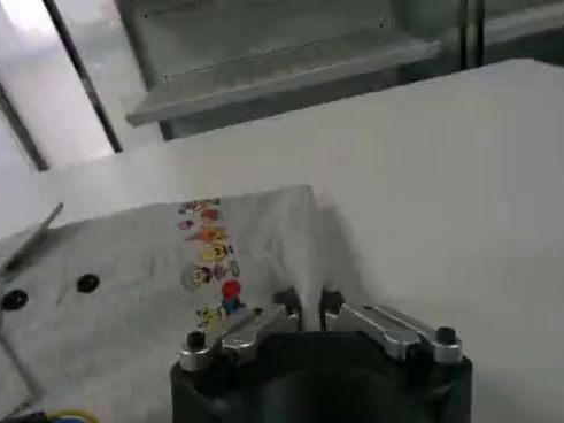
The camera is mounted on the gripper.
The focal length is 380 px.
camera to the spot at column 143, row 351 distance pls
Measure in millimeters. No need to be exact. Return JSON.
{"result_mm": 197}

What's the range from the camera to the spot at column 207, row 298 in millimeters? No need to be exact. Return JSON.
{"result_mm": 214}

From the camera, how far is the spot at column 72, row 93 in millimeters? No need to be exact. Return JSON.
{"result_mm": 1647}

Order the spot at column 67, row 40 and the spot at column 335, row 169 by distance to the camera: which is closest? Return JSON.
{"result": "spot at column 335, row 169"}

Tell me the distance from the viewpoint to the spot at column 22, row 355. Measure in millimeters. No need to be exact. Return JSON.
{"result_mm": 200}

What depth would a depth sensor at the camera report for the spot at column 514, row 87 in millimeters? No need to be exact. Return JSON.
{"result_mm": 463}

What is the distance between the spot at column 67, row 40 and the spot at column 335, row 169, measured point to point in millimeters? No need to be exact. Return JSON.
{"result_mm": 837}

